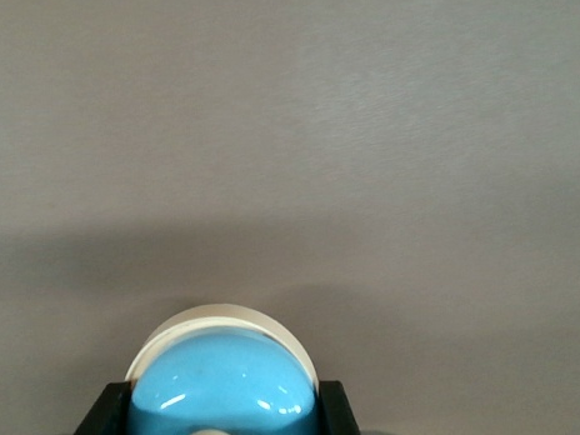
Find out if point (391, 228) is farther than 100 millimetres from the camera yes
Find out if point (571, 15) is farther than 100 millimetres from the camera yes
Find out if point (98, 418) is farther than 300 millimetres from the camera no
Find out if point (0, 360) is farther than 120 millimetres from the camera yes
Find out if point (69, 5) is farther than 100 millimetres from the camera yes
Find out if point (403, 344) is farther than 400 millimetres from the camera no
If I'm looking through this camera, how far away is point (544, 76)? Looks like 206 millimetres.
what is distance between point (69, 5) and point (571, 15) Straight line: 206 millimetres.
